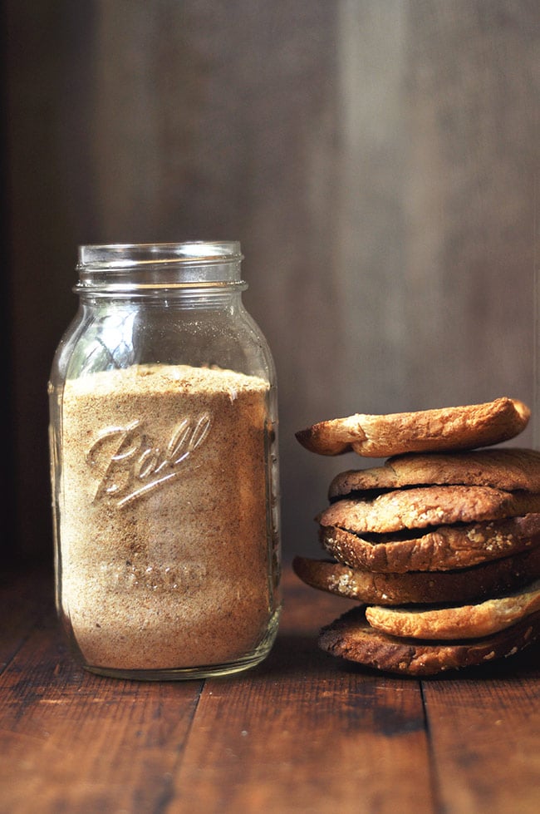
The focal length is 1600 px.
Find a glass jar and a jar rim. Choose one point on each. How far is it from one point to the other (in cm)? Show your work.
Glass jar: at (165, 465), depth ≈ 63.2 cm
Jar rim: at (157, 254), depth ≈ 65.3 cm
Gap in the image plane ≈ 8.5 cm
Depth gap = 65.3 - 63.2 = 2.1 cm
Straight-line distance = √(gap in the image plane² + depth gap²) = √(8.5² + 2.1²) = 8.8 cm
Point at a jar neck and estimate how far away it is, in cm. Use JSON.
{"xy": [160, 269], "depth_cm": 65.5}
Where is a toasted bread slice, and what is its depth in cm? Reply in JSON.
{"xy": [419, 430], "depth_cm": 62.8}
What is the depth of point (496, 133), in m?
0.855
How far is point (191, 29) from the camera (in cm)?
86.3
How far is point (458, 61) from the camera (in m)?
0.851
